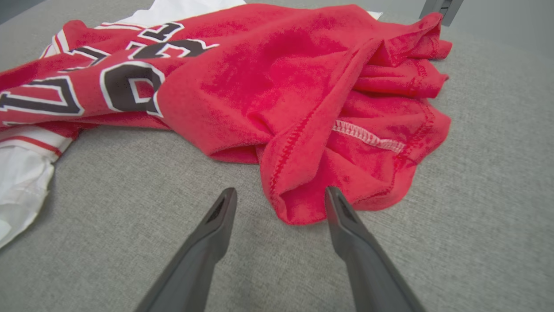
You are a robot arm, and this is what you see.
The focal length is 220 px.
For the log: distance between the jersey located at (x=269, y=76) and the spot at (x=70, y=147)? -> Somewhere around 15.3 cm.
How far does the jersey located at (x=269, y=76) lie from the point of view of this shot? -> It's roughly 13.7 cm from the lens.
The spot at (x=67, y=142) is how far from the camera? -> Approximately 15.3 cm.
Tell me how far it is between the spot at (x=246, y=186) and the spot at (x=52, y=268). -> About 11.7 cm apart.
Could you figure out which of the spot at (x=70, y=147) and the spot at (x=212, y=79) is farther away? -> I'd go with the spot at (x=70, y=147).
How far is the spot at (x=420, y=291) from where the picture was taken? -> 9.6 cm from the camera.
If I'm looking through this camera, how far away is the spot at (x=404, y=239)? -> Approximately 10.8 cm.
